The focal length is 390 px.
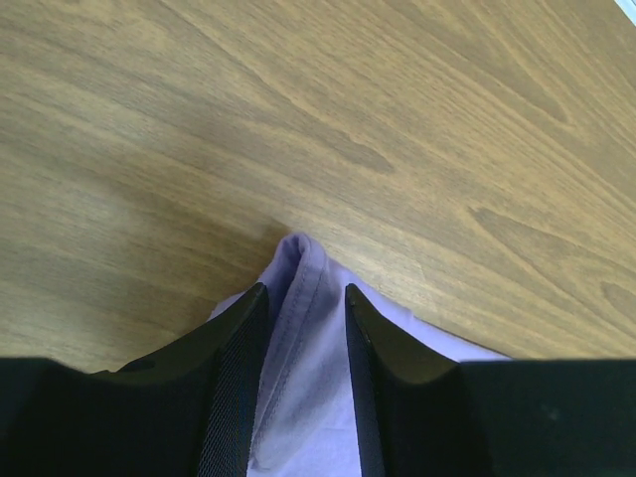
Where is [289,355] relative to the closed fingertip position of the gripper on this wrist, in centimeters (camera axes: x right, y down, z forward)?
(-0.6, 2.6, 0.8)

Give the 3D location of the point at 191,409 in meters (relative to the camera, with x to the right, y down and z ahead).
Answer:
(-0.020, 0.026, 0.060)

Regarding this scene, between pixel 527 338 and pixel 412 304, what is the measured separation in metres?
0.088

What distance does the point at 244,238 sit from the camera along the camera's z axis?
0.532ft

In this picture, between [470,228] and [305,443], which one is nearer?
[305,443]

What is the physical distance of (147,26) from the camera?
0.138 m

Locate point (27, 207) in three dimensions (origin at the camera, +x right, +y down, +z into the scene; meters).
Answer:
(-0.102, -0.013, 0.134)

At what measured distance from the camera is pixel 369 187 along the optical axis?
7.05 inches

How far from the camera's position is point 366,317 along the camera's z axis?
10.6cm

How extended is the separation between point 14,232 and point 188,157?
6.4 centimetres

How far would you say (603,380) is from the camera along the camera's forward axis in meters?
0.032

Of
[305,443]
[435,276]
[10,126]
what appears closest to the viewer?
[10,126]

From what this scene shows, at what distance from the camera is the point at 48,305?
0.140 meters

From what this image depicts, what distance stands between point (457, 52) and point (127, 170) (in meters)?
0.157

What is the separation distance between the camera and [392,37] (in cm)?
17.2

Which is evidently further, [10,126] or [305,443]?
[305,443]

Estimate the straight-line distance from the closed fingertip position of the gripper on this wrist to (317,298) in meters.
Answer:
0.012

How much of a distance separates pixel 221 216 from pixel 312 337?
62mm

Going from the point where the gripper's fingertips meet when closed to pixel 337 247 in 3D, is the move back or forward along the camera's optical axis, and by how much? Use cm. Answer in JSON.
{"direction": "forward", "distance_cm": 2.9}

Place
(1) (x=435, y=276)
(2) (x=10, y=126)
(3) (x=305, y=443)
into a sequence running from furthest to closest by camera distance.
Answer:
(1) (x=435, y=276), (3) (x=305, y=443), (2) (x=10, y=126)

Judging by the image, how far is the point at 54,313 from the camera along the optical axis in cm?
14.1

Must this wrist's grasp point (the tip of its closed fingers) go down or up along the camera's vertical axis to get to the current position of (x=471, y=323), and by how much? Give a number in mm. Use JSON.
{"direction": "down", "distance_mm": 25}

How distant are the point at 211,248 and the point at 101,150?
0.053m

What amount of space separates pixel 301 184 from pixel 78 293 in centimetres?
9.6

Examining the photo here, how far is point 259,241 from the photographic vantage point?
0.540ft

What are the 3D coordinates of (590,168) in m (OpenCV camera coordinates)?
(0.161, -0.045, 0.229)
